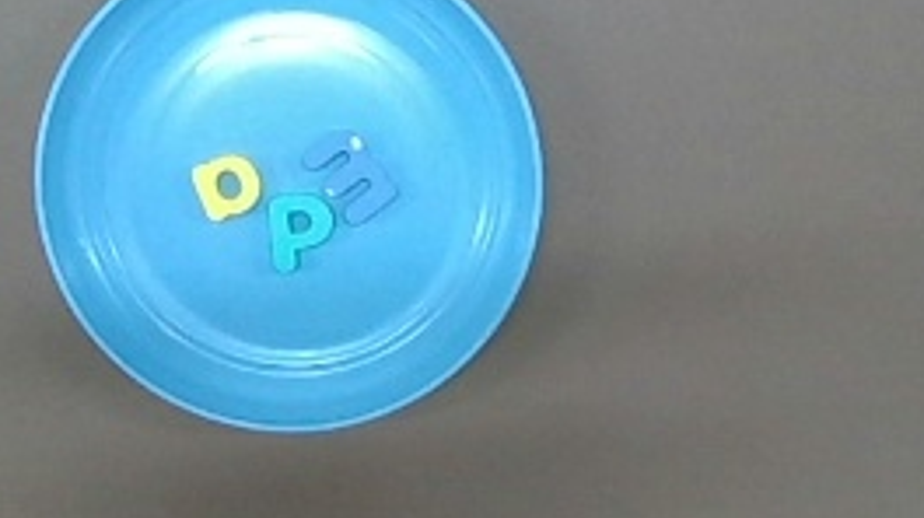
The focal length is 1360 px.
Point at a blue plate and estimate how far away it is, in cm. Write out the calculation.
Position in the image: (288, 36)
Edge pixels: (36, 182), (544, 182)
Apparent span = 544 − 36 = 508 px
Real span ≈ 19.9 cm
Depth = focal length × real span / apparent span = 1360 × 19.9 / 508 = 53.3 cm
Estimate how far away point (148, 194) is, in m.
0.55
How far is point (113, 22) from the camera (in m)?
0.53
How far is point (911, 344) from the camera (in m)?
0.57
